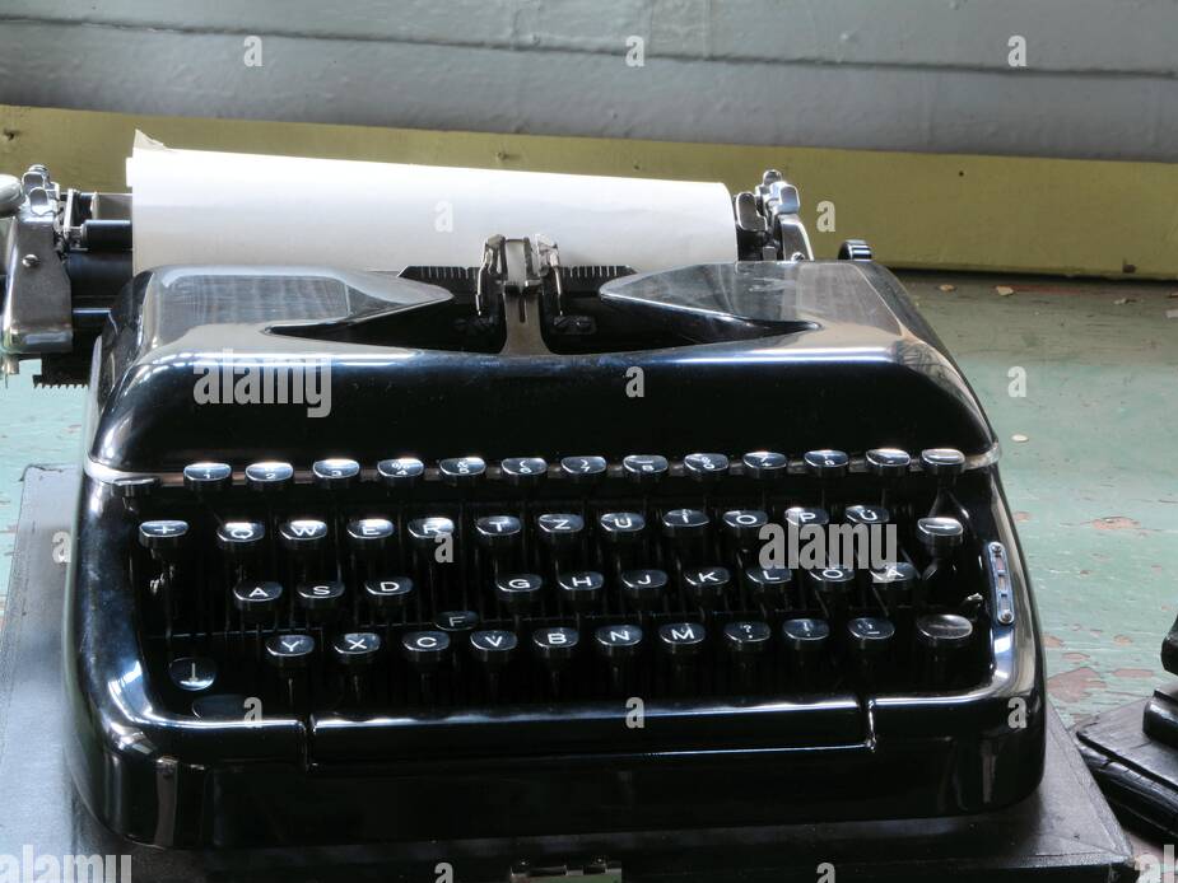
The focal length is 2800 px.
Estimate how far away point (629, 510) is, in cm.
84.7
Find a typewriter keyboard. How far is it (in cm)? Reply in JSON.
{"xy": [564, 582], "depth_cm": 81.4}
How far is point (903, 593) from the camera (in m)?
0.841
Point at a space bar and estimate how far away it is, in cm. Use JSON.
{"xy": [594, 727], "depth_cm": 79.8}
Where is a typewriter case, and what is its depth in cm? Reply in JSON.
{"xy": [529, 704], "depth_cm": 80.5}
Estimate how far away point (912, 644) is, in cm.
84.4
